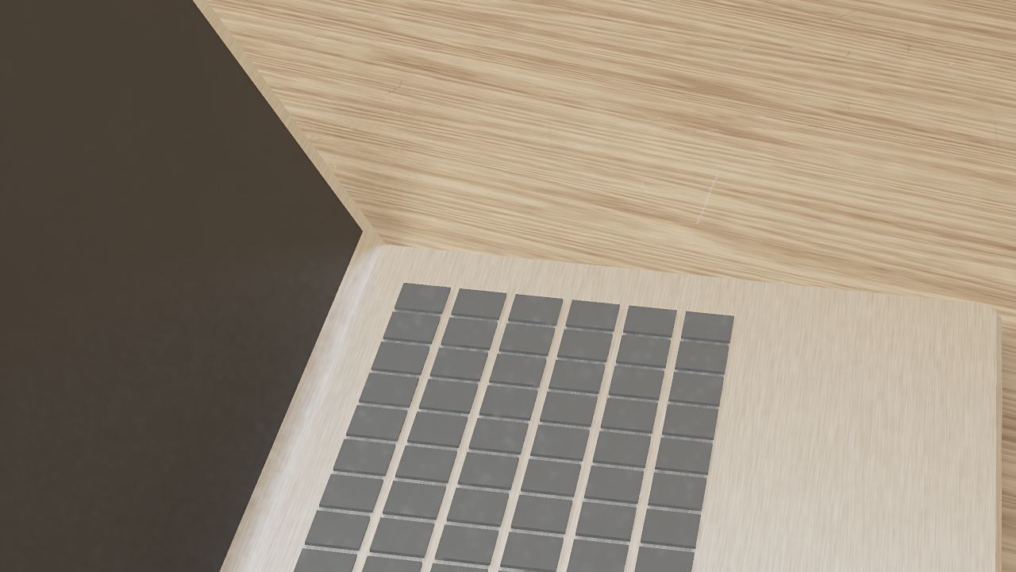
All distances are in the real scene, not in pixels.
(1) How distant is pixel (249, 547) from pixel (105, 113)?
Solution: 13.9 centimetres
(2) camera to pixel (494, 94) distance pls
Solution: 104.6 centimetres
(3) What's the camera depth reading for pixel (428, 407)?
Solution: 83.1 centimetres
